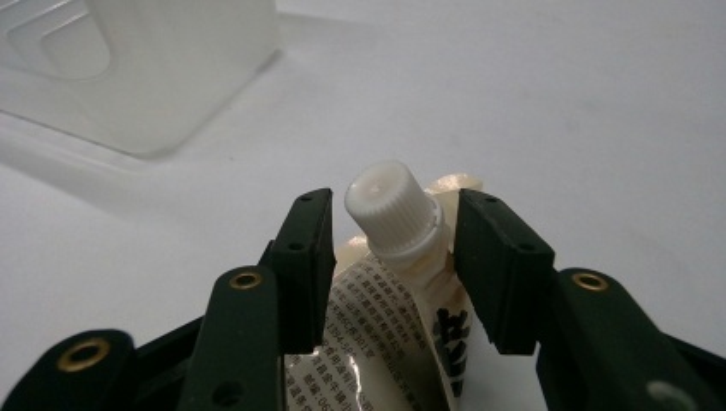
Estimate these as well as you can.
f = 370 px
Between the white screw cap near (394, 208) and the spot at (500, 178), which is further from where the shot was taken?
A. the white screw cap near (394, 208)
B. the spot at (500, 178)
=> B
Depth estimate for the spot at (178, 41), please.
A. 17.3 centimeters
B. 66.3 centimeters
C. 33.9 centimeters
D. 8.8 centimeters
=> A
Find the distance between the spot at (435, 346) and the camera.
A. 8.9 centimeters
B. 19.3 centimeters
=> A
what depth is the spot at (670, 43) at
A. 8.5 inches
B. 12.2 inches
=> A
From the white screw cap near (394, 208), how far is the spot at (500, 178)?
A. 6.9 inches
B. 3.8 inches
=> B
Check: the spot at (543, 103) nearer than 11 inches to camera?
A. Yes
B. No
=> A
